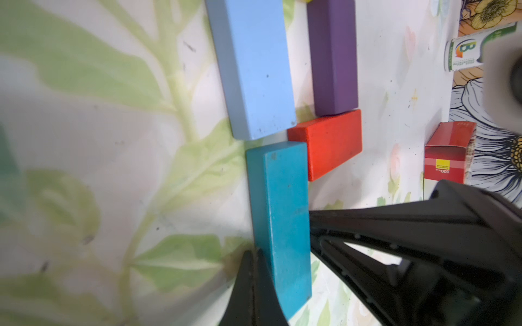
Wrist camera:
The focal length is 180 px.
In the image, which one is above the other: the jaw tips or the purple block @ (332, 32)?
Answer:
The purple block @ (332, 32).
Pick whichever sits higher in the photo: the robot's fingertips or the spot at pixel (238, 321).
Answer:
The robot's fingertips.
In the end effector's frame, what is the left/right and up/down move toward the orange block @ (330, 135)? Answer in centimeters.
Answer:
Right by 4.4 cm and up by 5.1 cm.
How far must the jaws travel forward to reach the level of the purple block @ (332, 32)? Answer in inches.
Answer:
Approx. 2.2 in.
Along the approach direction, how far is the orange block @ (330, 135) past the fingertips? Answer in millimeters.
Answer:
Approx. 40 mm.
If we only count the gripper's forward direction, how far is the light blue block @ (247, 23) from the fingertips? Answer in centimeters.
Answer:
Approx. 2.2 cm.
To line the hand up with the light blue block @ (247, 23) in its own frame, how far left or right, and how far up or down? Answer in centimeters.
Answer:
Left by 0.3 cm and up by 9.9 cm.
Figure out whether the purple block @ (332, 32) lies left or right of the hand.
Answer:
Right.
